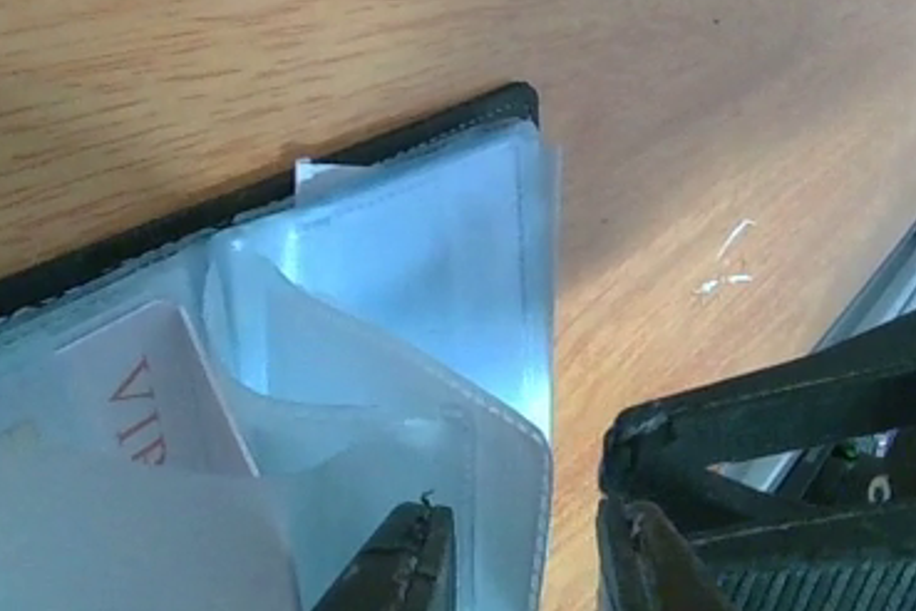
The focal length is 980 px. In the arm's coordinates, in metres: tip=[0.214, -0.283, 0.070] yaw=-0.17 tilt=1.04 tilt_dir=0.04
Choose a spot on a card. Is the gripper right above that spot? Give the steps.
Card: at (157, 386)
Going straight down, the gripper lands at: (162, 416)
Offset right in the picture: about 0.000 m
Offset up in the picture: about 0.004 m
Picture right, in the arm's axes = (cos(yaw), sin(yaw)) = (cos(-0.17), sin(-0.17)) = (0.986, -0.169)
Picture up, in the arm's axes = (-sin(yaw), cos(yaw)) = (0.169, 0.986)
Move = offset right * picture right + offset up * picture up = 0.000 * (0.986, -0.169) + 0.004 * (0.169, 0.986) = (0.001, 0.004) m
Target = tip + move = (0.214, -0.283) + (0.001, 0.004) = (0.215, -0.279) m
Length of the move = sqrt(0.001^2 + 0.004^2) = 0.004 m
Lined up (within 0.02 m)? 0.004 < 0.02, so yes
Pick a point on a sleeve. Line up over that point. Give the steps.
Sleeve: at (440, 247)
Going straight down, the gripper lands at: (162, 416)
Offset right in the picture: about 0.054 m
Offset up in the picture: about 0.009 m
Picture right, in the arm's axes = (cos(yaw), sin(yaw)) = (cos(-0.17), sin(-0.17)) = (0.986, -0.169)
Picture up, in the arm's axes = (-sin(yaw), cos(yaw)) = (0.169, 0.986)
Move = offset right * picture right + offset up * picture up = 0.054 * (0.986, -0.169) + 0.009 * (0.169, 0.986) = (0.055, 0.000) m
Target = tip + move = (0.214, -0.283) + (0.055, 0.000) = (0.269, -0.283) m
Length of the move = sqrt(0.055^2 + 0.000^2) = 0.055 m
Lined up already (within 0.02 m)? 0.055 >= 0.02, so no
